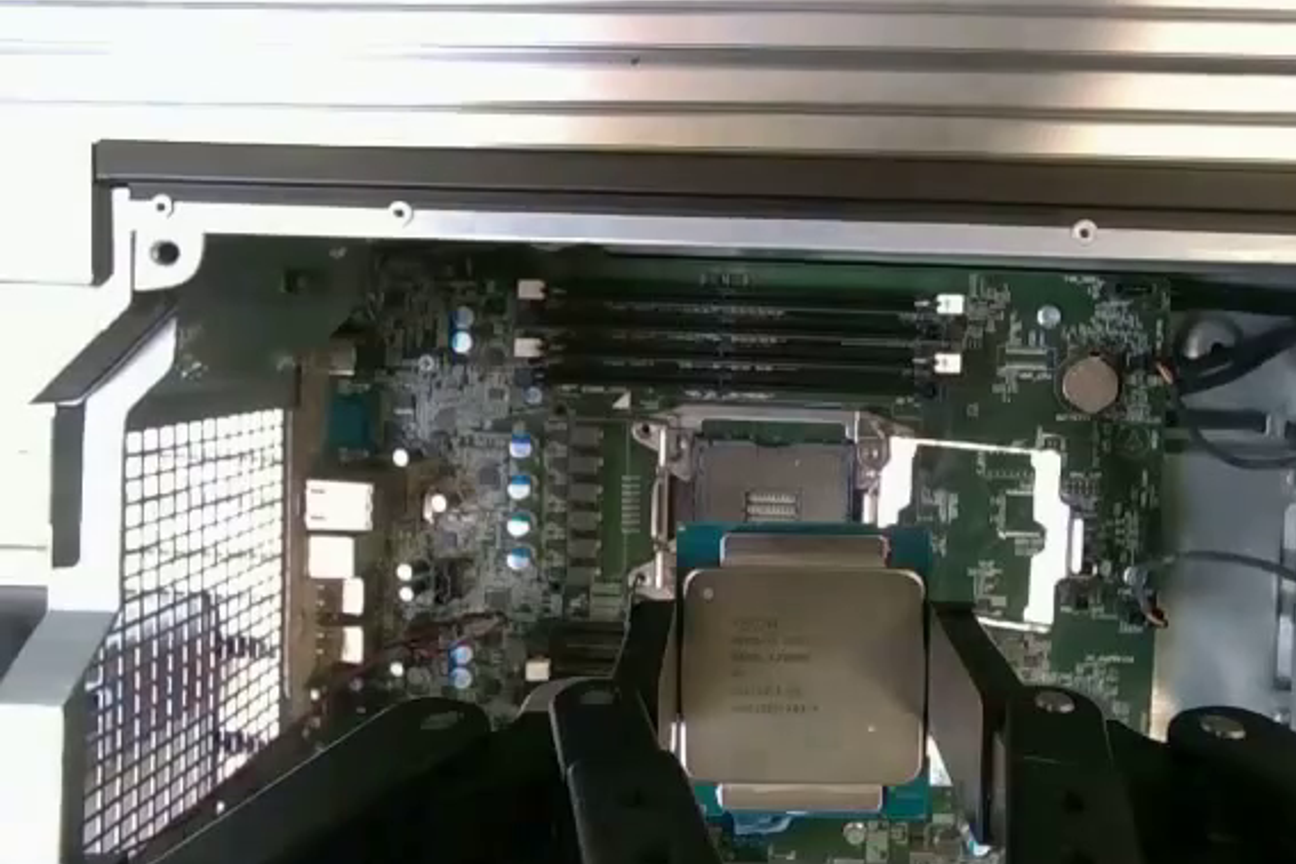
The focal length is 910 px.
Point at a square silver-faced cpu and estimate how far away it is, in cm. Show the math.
Pixel: (801, 657)
Endpoints: (803, 568), (803, 782)
Apparent size = 782 - 568 = 214 px
Actual size ≈ 3.8 cm
Depth = focal length · actual size / apparent size = 910 · 3.8 / 214 = 16.2 cm
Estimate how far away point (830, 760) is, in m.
0.158
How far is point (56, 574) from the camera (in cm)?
20.2
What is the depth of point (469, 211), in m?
0.183
